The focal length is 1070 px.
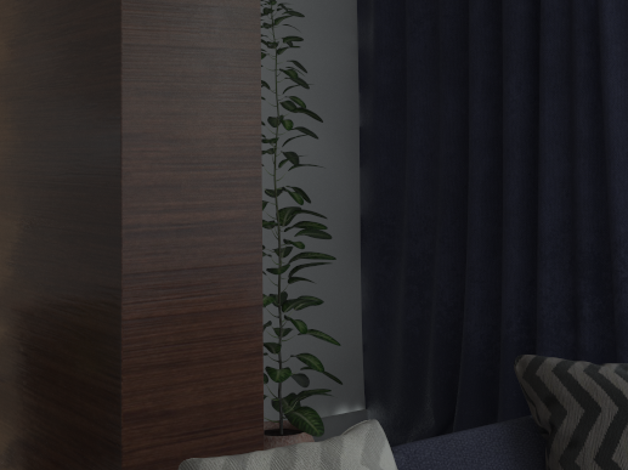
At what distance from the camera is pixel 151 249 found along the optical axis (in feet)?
9.90

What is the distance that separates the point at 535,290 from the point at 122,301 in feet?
5.50

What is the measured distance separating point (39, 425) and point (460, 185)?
1804mm

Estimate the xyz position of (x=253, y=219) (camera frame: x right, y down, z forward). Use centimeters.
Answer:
(-18, -5, 320)

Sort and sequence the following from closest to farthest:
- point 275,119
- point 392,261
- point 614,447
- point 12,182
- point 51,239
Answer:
point 614,447
point 51,239
point 12,182
point 275,119
point 392,261

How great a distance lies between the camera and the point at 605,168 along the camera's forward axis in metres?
3.70

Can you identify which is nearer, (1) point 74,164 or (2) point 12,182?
(1) point 74,164

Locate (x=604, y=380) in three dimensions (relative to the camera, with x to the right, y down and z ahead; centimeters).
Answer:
(67, 33, 254)

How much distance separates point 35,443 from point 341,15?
2.19 metres

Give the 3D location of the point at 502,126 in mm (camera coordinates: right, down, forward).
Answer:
(719, -412, 4069)

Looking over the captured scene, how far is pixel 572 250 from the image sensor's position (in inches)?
149

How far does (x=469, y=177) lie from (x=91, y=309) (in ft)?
5.31

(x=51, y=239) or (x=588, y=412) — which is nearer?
(x=588, y=412)

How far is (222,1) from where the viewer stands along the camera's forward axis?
3.09m

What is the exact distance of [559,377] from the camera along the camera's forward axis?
8.43 ft

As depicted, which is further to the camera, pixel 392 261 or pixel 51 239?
pixel 392 261

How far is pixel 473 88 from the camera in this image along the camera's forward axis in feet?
13.3

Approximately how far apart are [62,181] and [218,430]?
2.88 feet

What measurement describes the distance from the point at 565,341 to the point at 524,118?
31.8 inches

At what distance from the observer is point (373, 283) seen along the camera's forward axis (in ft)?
15.4

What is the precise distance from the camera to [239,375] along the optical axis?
3214 mm

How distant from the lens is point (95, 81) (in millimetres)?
3065

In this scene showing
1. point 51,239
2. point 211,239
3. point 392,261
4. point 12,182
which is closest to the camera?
point 211,239
